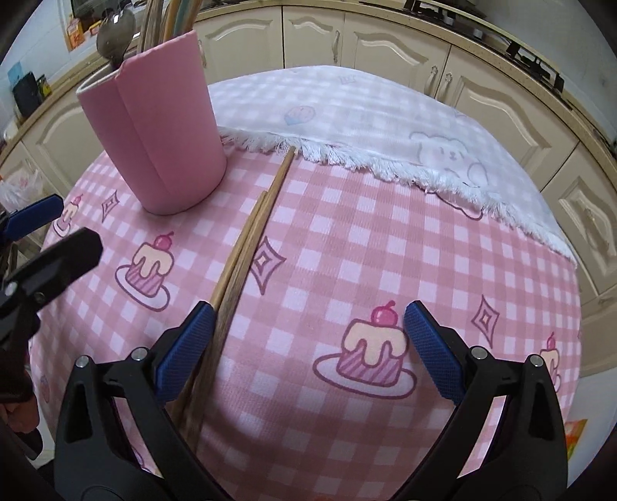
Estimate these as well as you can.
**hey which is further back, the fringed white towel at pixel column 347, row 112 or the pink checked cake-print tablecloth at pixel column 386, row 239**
the fringed white towel

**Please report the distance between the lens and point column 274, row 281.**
5.0 inches

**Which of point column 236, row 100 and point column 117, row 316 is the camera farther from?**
point column 236, row 100

